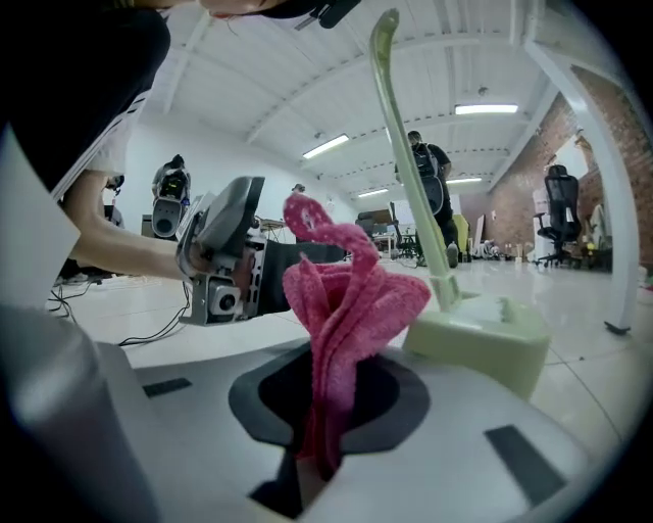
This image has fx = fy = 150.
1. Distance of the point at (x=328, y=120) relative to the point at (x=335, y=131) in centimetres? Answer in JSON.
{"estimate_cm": 39}
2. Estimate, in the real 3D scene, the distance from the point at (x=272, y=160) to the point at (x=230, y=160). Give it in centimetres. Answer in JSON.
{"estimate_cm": 117}
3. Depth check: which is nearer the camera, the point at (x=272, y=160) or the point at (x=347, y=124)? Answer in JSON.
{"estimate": "point at (x=347, y=124)"}
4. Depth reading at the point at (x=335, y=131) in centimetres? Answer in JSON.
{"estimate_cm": 285}
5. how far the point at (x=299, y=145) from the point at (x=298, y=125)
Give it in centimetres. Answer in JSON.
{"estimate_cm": 71}
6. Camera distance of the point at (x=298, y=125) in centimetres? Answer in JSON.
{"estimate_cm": 259}
